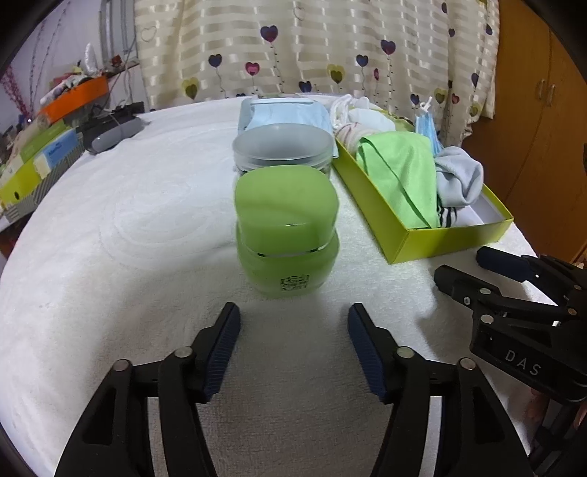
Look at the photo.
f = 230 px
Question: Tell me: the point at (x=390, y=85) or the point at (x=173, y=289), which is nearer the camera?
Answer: the point at (x=173, y=289)

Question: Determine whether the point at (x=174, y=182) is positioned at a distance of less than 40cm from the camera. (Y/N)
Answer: Y

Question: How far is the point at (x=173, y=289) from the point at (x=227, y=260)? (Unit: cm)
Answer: 4.2cm

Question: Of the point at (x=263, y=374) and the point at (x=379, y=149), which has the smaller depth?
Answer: the point at (x=263, y=374)

